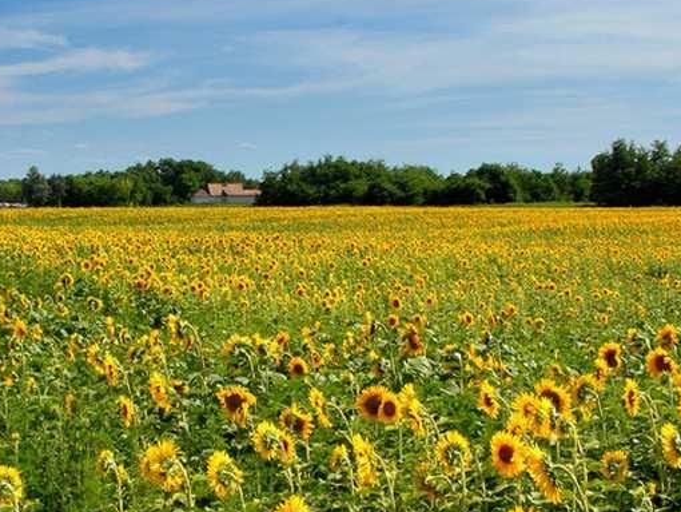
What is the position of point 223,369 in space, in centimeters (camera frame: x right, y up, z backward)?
(-89, -88, -731)

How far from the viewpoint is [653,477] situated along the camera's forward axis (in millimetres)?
4166

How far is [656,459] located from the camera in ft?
13.2

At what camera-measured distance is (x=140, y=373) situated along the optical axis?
747cm

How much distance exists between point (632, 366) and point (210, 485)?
411 centimetres

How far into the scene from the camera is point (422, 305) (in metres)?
10.7

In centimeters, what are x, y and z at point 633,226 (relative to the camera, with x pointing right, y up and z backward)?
(1072, 108, -3366)

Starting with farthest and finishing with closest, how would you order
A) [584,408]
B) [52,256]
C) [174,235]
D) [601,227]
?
[601,227] > [174,235] > [52,256] > [584,408]

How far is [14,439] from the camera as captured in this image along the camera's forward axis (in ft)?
19.2

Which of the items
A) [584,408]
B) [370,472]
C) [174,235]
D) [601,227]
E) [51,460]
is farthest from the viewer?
[601,227]

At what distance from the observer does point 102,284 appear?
43.1 feet

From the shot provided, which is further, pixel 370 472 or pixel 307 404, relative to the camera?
pixel 307 404

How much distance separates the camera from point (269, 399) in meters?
6.20

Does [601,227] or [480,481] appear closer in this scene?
[480,481]

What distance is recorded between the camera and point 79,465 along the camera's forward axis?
5398mm

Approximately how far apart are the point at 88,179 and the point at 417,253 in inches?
2496

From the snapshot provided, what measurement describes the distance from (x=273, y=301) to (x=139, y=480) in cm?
728

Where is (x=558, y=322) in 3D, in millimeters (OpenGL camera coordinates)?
(2535, -774, -10689)

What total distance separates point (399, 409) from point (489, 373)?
1933mm

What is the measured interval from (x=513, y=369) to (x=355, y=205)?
6389 cm

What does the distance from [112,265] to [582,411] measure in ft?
37.4

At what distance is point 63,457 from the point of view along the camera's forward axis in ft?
18.0

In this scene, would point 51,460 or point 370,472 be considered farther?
point 51,460
